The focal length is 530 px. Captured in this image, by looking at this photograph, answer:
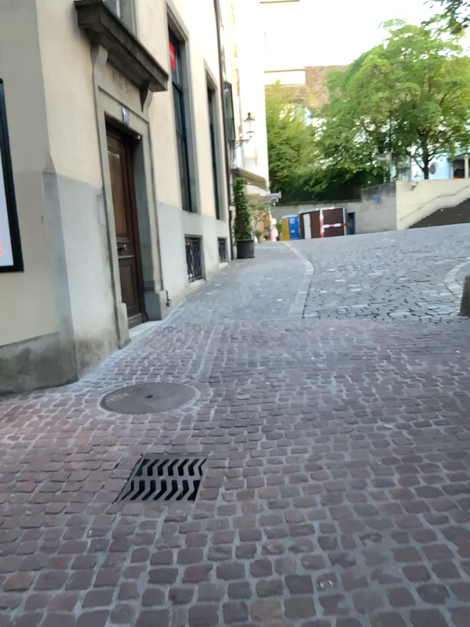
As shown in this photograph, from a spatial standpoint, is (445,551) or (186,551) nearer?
(445,551)

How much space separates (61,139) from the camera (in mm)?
4246

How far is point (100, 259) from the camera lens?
4934 millimetres

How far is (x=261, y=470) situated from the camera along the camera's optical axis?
8.77 feet

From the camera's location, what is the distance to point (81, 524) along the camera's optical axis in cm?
228

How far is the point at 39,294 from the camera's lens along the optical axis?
4238 millimetres

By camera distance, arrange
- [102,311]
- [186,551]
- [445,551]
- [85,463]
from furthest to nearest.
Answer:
[102,311] → [85,463] → [186,551] → [445,551]

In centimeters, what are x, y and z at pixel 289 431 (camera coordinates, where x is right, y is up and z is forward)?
(33, -74, 312)

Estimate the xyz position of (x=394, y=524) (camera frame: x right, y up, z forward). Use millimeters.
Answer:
(637, -865, 2092)

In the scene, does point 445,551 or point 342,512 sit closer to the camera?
point 445,551

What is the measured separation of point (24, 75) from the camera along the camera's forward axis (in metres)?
4.00

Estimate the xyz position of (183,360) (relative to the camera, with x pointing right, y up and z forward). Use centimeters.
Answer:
(-46, -49, 480)

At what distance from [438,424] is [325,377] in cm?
115

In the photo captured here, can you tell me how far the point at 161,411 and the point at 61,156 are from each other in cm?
221

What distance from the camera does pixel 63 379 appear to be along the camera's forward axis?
432cm

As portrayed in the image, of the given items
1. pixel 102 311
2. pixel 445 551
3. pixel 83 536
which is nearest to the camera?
pixel 445 551

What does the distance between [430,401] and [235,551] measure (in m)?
1.83

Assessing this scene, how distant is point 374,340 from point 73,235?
285cm

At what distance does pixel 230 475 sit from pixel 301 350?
2294 millimetres

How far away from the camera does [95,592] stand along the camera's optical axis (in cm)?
184

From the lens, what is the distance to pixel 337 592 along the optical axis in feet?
5.69

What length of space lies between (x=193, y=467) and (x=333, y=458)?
0.73m
